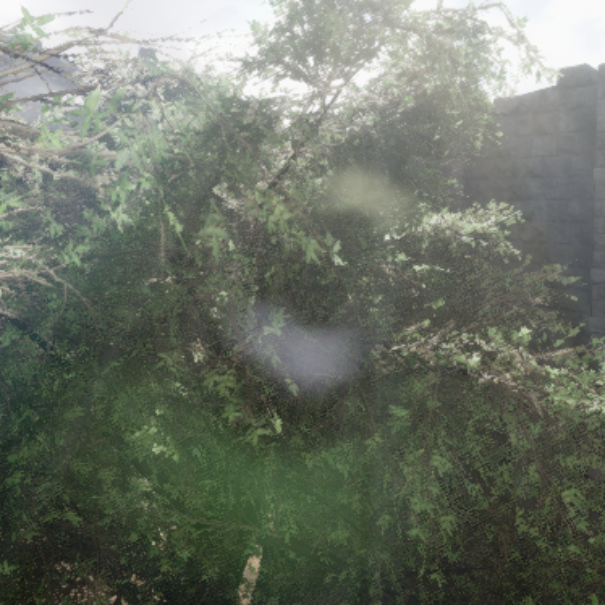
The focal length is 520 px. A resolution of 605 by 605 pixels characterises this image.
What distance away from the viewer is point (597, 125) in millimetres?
9618

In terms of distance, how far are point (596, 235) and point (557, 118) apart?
2722 mm

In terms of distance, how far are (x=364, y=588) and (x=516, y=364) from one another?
8.26 feet

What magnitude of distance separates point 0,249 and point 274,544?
3.94 m

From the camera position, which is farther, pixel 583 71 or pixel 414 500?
pixel 583 71

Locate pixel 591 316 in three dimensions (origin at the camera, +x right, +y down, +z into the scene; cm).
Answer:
(586, 25, 1016)

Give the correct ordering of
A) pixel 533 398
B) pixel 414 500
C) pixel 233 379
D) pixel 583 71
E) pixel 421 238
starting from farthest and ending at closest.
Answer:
pixel 583 71 → pixel 421 238 → pixel 533 398 → pixel 414 500 → pixel 233 379

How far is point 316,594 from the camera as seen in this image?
511cm

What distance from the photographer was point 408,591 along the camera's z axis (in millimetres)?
5148

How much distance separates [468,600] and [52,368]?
3.99m

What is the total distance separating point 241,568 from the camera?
6.67 metres

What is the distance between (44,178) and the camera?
7703 millimetres

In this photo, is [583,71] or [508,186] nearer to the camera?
[583,71]

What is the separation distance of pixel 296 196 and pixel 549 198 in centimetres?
1040

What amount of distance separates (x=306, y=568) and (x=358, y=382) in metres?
2.76

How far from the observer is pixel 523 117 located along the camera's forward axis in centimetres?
1107

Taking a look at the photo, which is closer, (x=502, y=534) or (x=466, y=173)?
(x=502, y=534)

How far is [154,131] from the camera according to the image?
68.1 inches

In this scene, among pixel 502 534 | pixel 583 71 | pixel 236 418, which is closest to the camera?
pixel 236 418

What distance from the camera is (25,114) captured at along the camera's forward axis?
207ft

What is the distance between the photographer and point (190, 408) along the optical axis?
3.34 meters

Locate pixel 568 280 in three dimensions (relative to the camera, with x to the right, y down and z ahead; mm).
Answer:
(4174, -362, 7824)

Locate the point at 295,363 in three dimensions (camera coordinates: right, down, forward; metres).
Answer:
(-0.04, 0.45, 4.09)
